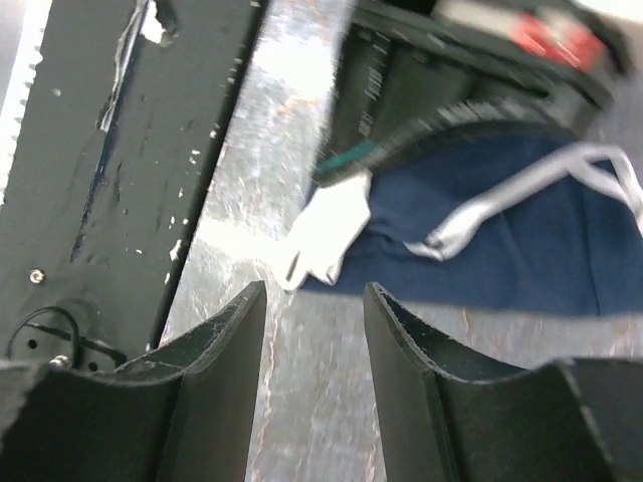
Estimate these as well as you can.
Point [554, 100] is more remote from the camera than point [221, 354] by 3.4 centimetres.
The underwear @ [502, 241] is more remote from the camera than point [422, 142] by 4.8 centimetres.
The estimated depth of point [169, 265] from the camera is 23.6 centimetres.
A string stretched from point [334, 311] to point [617, 161] would measure 17.7 centimetres.
From the viewpoint of this photo, point [617, 161] is 21.3 centimetres away.
The depth of point [334, 311] is 23.2 centimetres.
The estimated depth of point [282, 91] from the camera is 22.4 centimetres.
